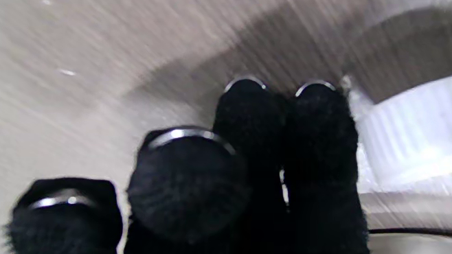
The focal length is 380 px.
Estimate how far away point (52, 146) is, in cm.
13.2
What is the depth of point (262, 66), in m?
0.094
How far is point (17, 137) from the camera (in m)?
0.129
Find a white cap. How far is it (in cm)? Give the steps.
Position in the image: (431, 128)
Endpoints: (422, 84), (447, 173)
Size in the image = sqrt((447 - 422)^2 + (173 - 84)^2) = 92 px
Actual size: about 2.1 cm
Depth = focal length * actual size / size in the image = 380 * 2.1 / 92 = 8.7 cm
